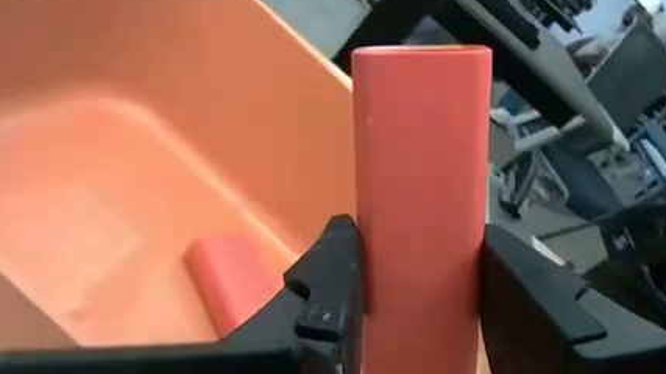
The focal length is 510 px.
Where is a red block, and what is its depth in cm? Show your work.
Pixel: (420, 189)
Opposite edges: (361, 229), (482, 229)
Apparent span = 482 - 361 = 121 px
Actual span ≈ 2.2 cm
Distance = focal length · actual span / apparent span = 510 · 2.2 / 121 = 9.3 cm
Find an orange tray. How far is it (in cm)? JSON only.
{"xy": [61, 111], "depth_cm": 20.4}
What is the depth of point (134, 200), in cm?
20.2
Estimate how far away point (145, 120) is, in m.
0.23
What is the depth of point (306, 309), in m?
0.07
